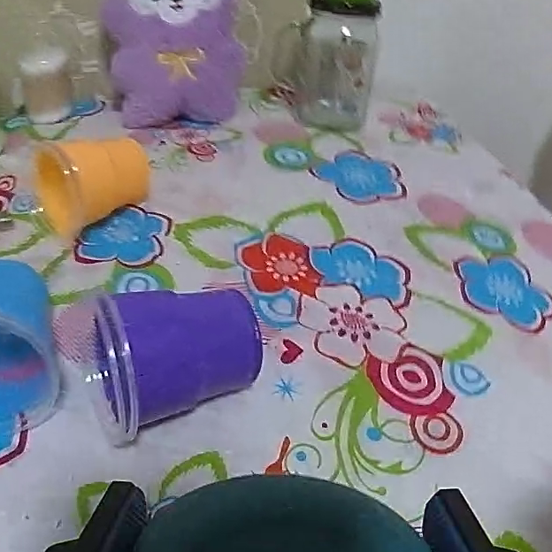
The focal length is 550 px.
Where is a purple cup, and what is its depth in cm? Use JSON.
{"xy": [164, 350], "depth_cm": 23.9}
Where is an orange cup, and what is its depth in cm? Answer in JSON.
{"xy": [80, 179], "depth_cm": 34.0}
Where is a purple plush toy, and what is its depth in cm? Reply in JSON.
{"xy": [169, 3], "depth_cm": 44.0}
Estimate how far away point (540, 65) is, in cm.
68.8
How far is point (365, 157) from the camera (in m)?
0.499
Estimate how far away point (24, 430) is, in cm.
27.0
